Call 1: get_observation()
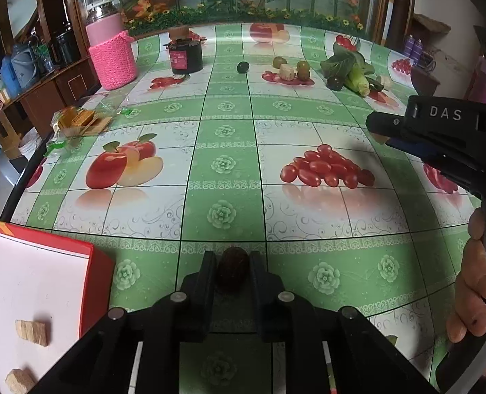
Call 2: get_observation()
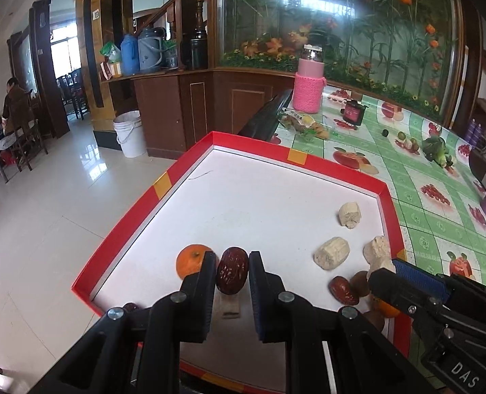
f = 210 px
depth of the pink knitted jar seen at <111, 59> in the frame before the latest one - 0.24 m
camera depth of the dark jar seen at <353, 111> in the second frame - 0.47 m
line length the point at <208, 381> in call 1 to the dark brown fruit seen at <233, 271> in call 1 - 0.07 m
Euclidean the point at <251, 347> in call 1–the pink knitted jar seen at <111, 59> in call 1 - 0.42 m
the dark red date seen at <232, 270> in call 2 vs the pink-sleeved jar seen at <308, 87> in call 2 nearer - the dark red date
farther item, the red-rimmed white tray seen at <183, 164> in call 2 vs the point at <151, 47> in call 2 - the point at <151, 47> in call 2
